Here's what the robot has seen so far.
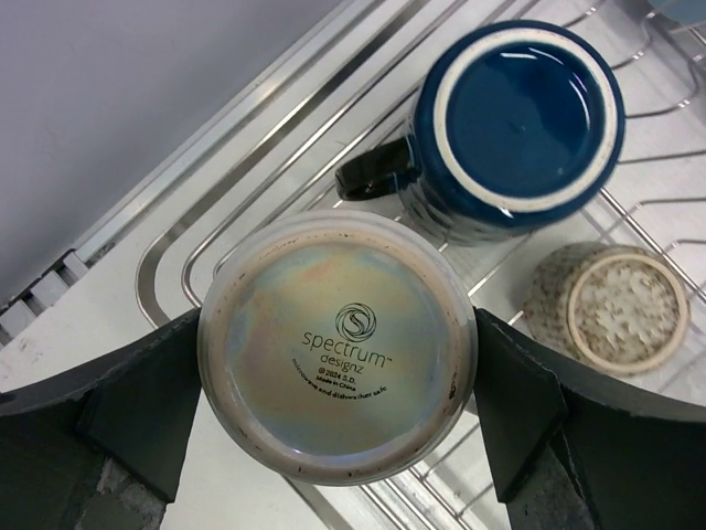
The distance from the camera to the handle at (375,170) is 19.3 cm.
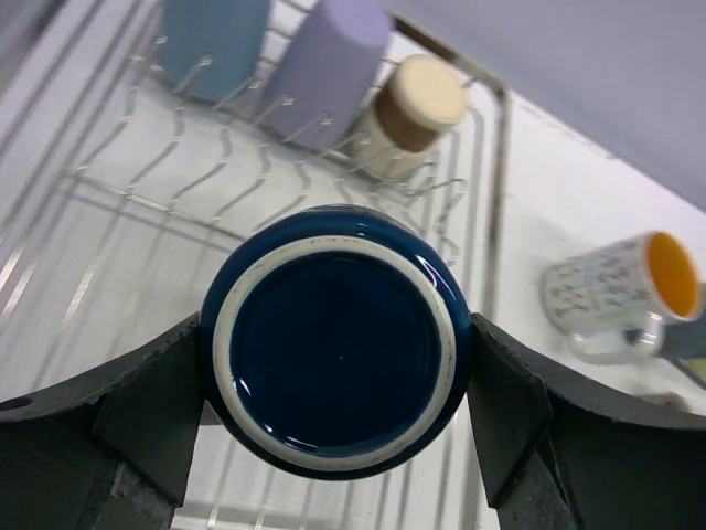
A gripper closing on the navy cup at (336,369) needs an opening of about 7.7 cm.
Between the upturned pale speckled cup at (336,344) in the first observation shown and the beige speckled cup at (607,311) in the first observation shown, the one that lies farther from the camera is the beige speckled cup.
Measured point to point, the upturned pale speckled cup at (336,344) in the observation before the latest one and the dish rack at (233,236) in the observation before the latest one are 17.9 cm apart.
